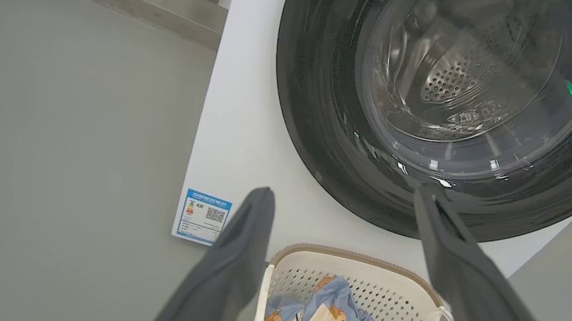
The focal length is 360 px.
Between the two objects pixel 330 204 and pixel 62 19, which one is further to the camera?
pixel 62 19

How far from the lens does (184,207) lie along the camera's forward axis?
57.2 centimetres

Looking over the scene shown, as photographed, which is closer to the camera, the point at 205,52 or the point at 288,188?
the point at 288,188

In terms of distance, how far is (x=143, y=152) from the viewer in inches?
29.60

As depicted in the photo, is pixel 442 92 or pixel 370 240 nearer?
pixel 442 92

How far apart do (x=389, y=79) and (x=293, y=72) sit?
13.5 centimetres

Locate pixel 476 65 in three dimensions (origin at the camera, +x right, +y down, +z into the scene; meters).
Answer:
(0.243, -0.122, 0.417)

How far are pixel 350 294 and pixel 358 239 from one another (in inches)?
3.26

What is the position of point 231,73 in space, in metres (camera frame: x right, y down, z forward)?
(-0.061, -0.101, 0.428)

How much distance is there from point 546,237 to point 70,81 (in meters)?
0.986

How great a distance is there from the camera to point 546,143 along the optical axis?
0.427 metres

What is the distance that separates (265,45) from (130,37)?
0.804 meters

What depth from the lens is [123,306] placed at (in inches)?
20.98

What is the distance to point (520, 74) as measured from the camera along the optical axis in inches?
16.06

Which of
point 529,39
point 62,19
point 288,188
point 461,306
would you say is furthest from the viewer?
point 62,19

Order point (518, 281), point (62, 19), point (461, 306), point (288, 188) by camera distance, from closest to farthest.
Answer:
point (461, 306) → point (288, 188) → point (518, 281) → point (62, 19)

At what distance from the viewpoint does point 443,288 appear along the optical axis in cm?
8.4

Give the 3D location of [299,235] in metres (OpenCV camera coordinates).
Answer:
(0.024, 0.120, 0.580)

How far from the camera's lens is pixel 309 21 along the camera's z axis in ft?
1.165

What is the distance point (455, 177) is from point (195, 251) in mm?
429

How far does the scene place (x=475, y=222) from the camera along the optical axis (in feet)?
1.545

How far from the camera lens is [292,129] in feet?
1.423

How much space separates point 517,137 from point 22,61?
973 mm
